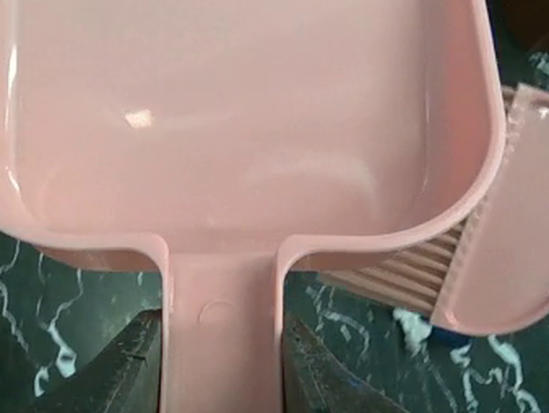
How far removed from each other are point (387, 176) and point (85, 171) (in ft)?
0.27

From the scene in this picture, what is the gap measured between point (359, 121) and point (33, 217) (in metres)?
0.09

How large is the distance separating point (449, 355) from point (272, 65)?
346mm

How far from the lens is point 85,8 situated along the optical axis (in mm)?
188

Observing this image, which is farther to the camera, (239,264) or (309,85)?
(309,85)

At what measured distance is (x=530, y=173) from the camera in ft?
1.00

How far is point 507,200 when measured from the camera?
0.31 metres

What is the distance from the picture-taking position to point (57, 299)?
14.12 inches

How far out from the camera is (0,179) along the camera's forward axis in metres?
0.16

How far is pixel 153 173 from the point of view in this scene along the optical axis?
175 mm

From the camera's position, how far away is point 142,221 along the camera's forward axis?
17.1cm

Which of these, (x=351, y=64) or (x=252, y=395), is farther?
(x=351, y=64)

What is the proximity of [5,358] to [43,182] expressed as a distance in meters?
0.20

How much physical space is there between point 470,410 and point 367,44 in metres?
0.35

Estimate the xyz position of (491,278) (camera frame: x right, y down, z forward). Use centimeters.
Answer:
(10.2, 3.4, 30.6)

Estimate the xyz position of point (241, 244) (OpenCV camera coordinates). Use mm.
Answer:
(-9, 10, 169)

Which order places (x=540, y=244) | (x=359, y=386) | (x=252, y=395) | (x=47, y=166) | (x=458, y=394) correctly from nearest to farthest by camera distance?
1. (x=359, y=386)
2. (x=252, y=395)
3. (x=47, y=166)
4. (x=540, y=244)
5. (x=458, y=394)

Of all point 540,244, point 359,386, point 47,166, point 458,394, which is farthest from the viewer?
point 458,394

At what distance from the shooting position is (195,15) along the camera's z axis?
19.1cm

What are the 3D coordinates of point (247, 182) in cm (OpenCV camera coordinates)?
(-0.8, -0.6, 17.6)

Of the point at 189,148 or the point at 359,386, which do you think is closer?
the point at 359,386

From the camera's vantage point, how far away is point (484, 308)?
1.002 ft

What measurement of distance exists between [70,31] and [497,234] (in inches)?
8.42
